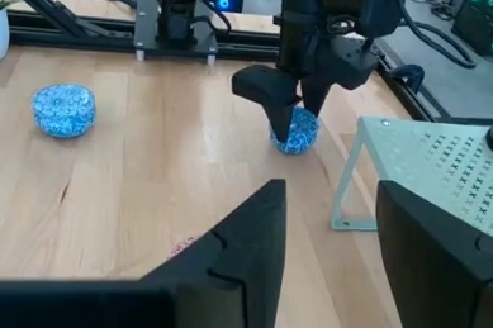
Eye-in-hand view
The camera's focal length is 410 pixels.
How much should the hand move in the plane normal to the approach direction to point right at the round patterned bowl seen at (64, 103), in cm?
left by 26.6 centimeters, down by 7.7 centimeters
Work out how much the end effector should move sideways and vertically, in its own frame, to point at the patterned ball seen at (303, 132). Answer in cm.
left by 0.4 centimeters, down by 12.8 centimeters
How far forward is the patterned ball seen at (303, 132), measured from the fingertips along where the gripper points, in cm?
37.6 centimeters
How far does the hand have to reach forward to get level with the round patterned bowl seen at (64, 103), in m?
0.332 meters
